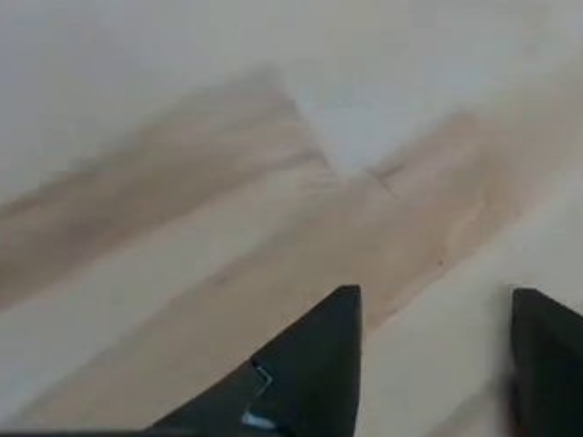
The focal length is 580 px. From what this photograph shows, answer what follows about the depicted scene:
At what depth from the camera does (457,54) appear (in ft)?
0.590

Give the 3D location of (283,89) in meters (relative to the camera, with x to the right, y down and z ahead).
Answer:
(-0.002, -0.037, 0.167)

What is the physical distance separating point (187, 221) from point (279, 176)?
0.094 feet

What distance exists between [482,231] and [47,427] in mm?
141

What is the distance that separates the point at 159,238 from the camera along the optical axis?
164mm

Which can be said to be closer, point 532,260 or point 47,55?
point 47,55

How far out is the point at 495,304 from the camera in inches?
7.68

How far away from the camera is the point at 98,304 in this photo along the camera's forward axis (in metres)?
0.162

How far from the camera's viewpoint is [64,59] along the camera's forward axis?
15.3 cm

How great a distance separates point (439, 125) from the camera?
7.14 inches

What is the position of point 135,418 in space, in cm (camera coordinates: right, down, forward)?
(-4.2, 5.5, 16.9)

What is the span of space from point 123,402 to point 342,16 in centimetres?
12.6

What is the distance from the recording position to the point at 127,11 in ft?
0.507

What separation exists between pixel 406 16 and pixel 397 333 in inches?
3.97

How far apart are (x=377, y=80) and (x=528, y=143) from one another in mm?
61

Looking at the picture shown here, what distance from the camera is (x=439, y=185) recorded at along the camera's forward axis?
0.604ft

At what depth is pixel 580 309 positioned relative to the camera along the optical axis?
205 mm

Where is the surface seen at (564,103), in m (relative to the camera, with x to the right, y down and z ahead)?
(0.097, -0.041, 0.193)

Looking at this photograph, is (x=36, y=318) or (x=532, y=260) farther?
(x=532, y=260)

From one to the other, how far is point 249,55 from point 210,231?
0.050 metres
